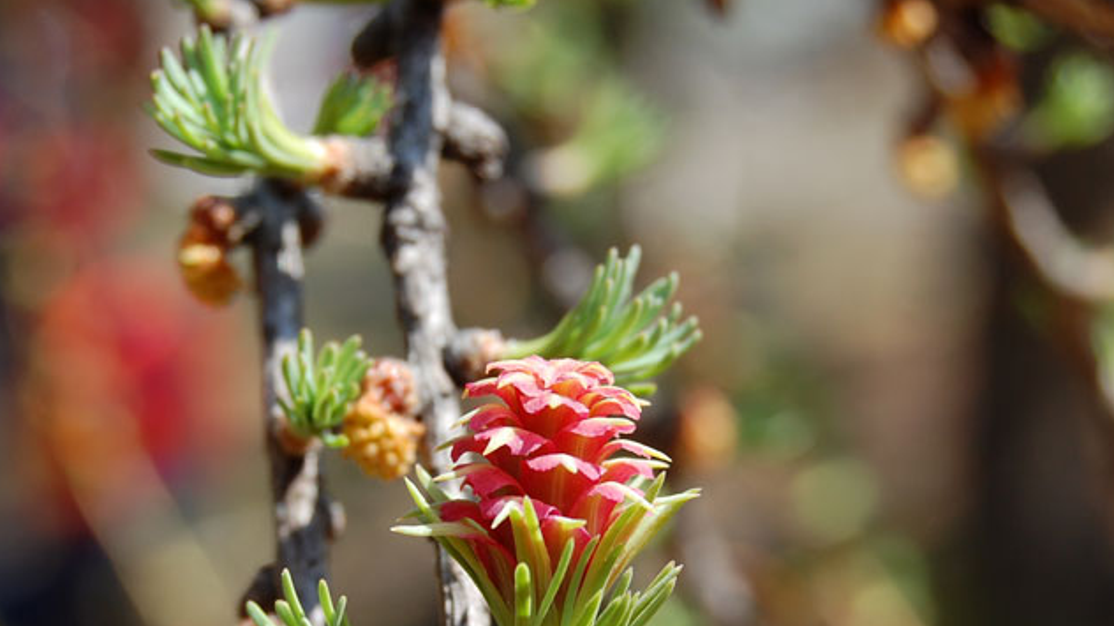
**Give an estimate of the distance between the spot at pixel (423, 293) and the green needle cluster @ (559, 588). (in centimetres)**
Around 3.0 centimetres

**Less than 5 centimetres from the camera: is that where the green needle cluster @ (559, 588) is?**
No

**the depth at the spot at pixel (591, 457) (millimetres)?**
Around 122 millimetres

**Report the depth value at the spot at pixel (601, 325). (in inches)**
Around 5.4 inches

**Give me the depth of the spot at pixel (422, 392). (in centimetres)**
Around 13.7 centimetres

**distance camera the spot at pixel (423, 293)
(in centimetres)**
Around 14.1 centimetres

